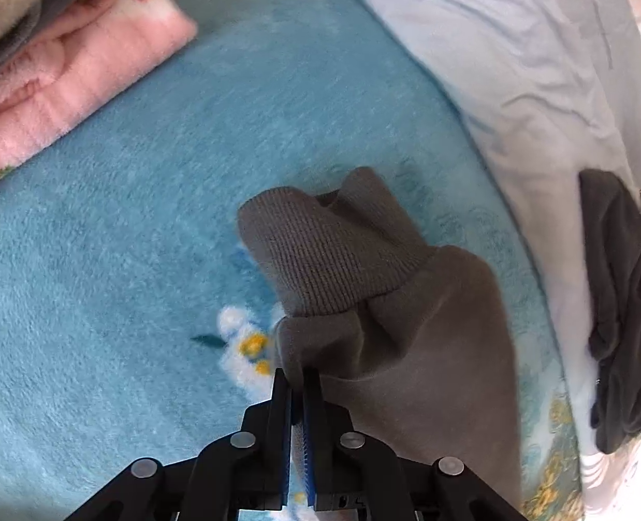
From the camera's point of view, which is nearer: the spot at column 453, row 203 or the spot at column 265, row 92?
spot at column 265, row 92
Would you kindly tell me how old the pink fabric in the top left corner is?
I'm sorry, but the photo can't show how old the pink fabric is.
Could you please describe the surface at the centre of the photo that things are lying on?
It is a soft, fuzzy blue fabric with a floral pattern.
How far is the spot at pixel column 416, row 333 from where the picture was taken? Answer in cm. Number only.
12.1
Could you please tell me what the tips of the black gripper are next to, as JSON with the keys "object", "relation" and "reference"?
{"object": "black gripper tips", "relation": "next to", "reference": "grey fabric item with a ribbed end"}
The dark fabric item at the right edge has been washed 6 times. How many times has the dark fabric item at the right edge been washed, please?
6 times
